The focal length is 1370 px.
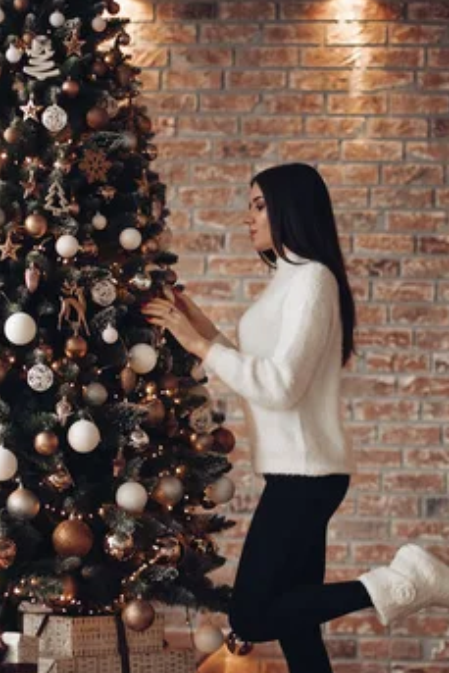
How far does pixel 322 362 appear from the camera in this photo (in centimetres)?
297

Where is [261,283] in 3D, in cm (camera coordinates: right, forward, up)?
(13, 477, 18)

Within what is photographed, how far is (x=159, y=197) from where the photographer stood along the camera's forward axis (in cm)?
310

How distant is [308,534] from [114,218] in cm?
79

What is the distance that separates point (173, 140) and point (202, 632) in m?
2.26

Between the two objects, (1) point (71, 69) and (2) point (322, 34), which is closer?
(1) point (71, 69)

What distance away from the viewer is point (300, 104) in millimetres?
4775

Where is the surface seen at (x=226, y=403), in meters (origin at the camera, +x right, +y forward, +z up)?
(0.01, 4.82, -0.23)

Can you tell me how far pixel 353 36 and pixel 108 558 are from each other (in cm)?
250

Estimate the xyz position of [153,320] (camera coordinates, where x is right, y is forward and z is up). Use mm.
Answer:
(-151, 2959, 33)

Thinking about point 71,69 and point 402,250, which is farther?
point 402,250

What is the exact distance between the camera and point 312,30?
15.7 ft

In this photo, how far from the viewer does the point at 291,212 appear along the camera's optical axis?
9.78 ft

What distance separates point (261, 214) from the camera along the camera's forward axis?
10.1ft

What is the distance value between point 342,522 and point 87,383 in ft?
6.43

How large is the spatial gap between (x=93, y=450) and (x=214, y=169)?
2.08 m

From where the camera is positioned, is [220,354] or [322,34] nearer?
[220,354]

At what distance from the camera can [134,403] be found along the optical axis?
2.94 m

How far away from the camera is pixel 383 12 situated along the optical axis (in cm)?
476

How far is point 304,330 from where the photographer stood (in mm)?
2889

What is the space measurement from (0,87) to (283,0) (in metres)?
2.06
